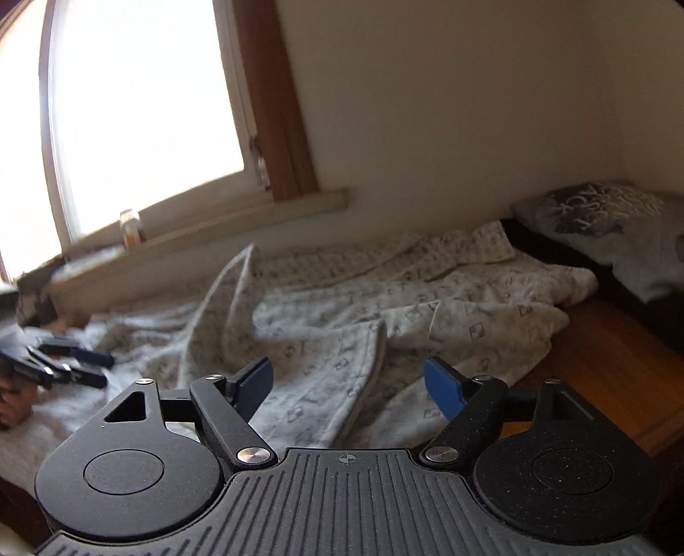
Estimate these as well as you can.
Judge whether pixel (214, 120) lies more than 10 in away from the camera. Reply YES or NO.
YES.
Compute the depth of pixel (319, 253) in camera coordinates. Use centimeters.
Roughly 46.6 cm from the viewpoint.
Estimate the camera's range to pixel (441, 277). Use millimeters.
Approximately 341 mm.
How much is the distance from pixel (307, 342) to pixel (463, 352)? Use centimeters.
I'd say 12.5 cm.
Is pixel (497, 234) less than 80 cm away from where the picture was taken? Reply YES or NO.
YES.
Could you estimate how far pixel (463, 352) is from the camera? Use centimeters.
Estimated at 19.3 cm.
